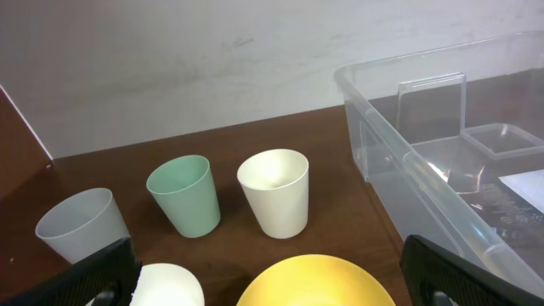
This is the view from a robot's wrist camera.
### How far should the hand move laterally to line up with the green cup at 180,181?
left: 12.3 centimetres

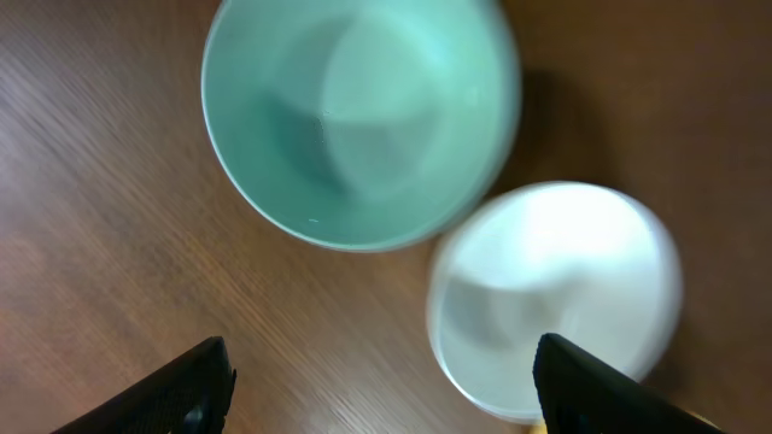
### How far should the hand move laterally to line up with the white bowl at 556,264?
right: 9.7 centimetres

